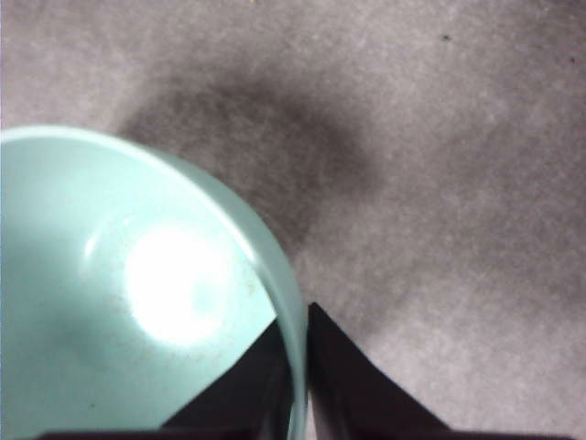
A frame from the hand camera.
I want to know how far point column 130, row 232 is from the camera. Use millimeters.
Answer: 151
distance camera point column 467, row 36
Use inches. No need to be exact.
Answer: 5
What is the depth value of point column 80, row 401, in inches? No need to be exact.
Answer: 6
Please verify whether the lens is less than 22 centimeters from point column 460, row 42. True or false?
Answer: true
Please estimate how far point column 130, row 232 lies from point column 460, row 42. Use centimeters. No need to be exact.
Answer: 13
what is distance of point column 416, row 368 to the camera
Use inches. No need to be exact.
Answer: 6
